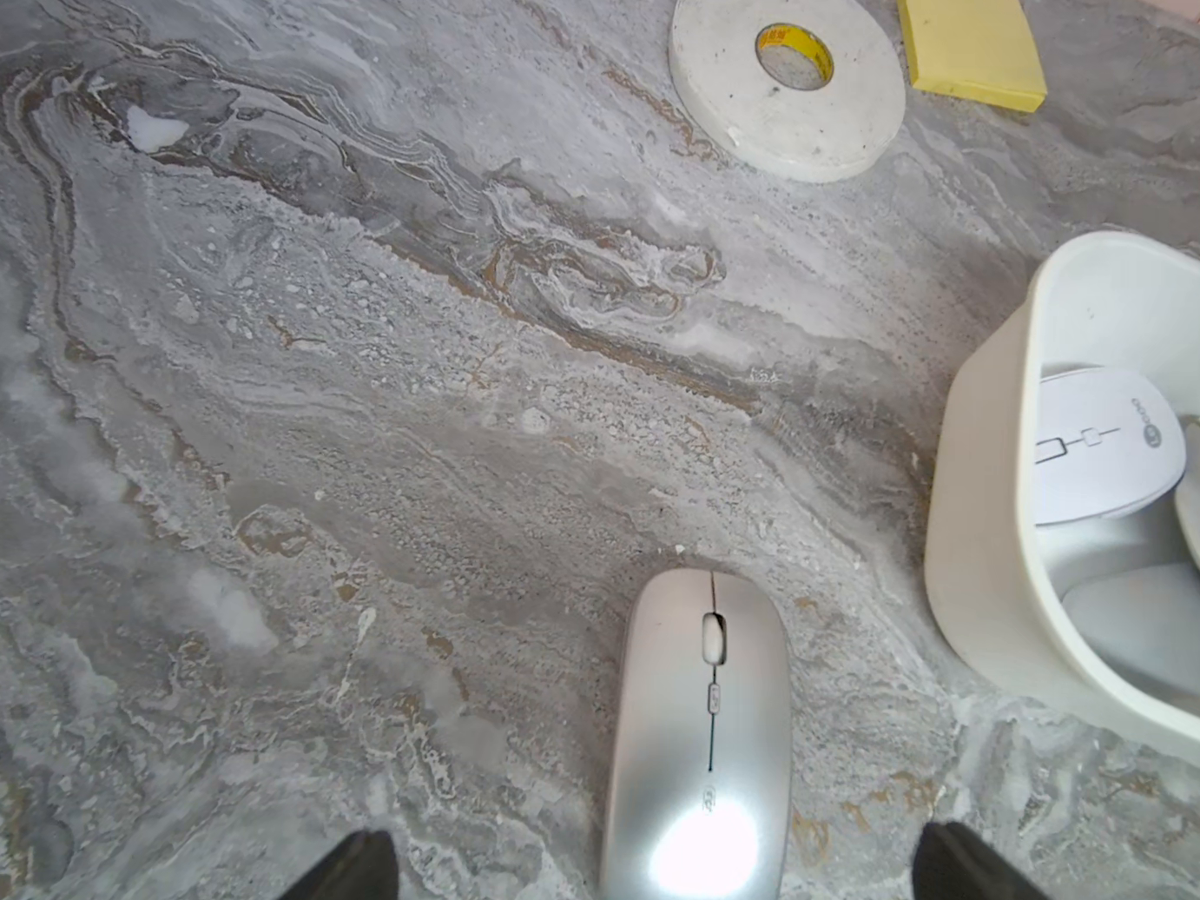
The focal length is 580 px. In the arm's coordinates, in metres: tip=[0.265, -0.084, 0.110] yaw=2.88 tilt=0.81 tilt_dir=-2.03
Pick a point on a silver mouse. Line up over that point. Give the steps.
Silver mouse: at (698, 758)
Spot straight below the gripper: (601, 792)
Gap right in the image ≈ 0.027 m
Gap up in the image ≈ 0.008 m
Image right, in the arm's axes = (cos(yaw), sin(yaw)) = (cos(2.88), sin(2.88)) = (-0.966, 0.259)
Image up, in the arm's axes = (-sin(yaw), cos(yaw)) = (-0.259, -0.966)
Move = gap right · image right + gap up · image up = 0.027 · (-0.966, 0.259) + 0.008 · (-0.259, -0.966) = (-0.028, -0.001) m
New position = tip + move = (0.265, -0.084) + (-0.028, -0.001) = (0.237, -0.085) m
Length of the move = √((-0.028)² + (-0.001)²) = 0.028 m
Lined up to begin with (within 0.02 m)? 0.028 ≥ 0.02, so no
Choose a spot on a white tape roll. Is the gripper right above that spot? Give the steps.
White tape roll: at (720, 92)
Spot straight below the gripper: (601, 792)
Gap right in the image ≈ 0.049 m
Gap up in the image ≈ 0.277 m
Image right, in the arm's axes = (cos(yaw), sin(yaw)) = (cos(2.88), sin(2.88)) = (-0.966, 0.259)
Image up, in the arm's axes = (-sin(yaw), cos(yaw)) = (-0.259, -0.966)
Move = gap right · image right + gap up · image up = 0.049 · (-0.966, 0.259) + 0.277 · (-0.259, -0.966) = (-0.119, -0.255) m
New position = tip + move = (0.265, -0.084) + (-0.119, -0.255) = (0.146, -0.339) m
Length of the move = √((-0.119)² + (-0.255)²) = 0.281 m
Lined up (within 0.02 m)? 0.281 ≥ 0.02, so no
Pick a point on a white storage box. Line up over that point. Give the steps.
White storage box: at (985, 524)
Spot straight below the gripper: (601, 792)
Gap right in the image ≈ 0.119 m
Gap up in the image ≈ 0.074 m
Image right, in the arm's axes = (cos(yaw), sin(yaw)) = (cos(2.88), sin(2.88)) = (-0.966, 0.259)
Image up, in the arm's axes = (-sin(yaw), cos(yaw)) = (-0.259, -0.966)
Move = gap right · image right + gap up · image up = 0.119 · (-0.966, 0.259) + 0.074 · (-0.259, -0.966) = (-0.134, -0.041) m
New position = tip + move = (0.265, -0.084) + (-0.134, -0.041) = (0.131, -0.125) m
Length of the move = √((-0.134)² + (-0.041)²) = 0.140 m
Lined up to begin with (within 0.02 m)? 0.140 ≥ 0.02, so no
